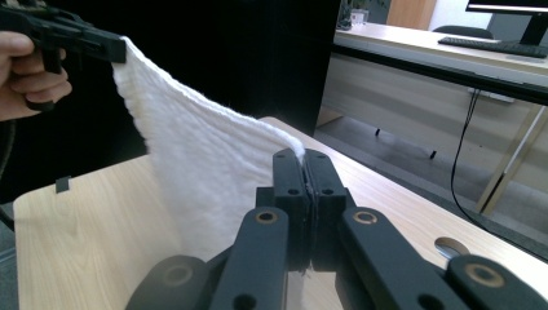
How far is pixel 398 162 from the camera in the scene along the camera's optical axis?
1.818 meters

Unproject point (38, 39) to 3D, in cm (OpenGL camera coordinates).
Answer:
(-22.0, 10.8, -26.1)

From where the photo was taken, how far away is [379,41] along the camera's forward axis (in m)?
1.507

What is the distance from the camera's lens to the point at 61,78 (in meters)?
0.307

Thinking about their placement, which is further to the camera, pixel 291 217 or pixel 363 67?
pixel 363 67

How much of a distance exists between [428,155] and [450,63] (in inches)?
30.77

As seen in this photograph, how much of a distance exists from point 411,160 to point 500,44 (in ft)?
2.530

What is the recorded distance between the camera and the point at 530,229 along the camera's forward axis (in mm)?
1353

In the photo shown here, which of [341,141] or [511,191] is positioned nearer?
[511,191]

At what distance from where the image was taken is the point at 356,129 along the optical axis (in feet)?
7.227

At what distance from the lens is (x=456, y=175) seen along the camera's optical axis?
169.8cm

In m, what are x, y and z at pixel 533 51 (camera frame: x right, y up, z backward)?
(1.169, 0.467, -1.260)

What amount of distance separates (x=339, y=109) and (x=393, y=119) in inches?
14.78

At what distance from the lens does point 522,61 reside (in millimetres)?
1130

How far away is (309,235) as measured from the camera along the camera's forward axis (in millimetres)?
81

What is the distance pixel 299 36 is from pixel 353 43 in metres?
0.510

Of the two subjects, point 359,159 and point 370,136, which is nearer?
point 359,159

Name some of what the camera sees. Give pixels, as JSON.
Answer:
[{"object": "black cable", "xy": [456, 155]}]
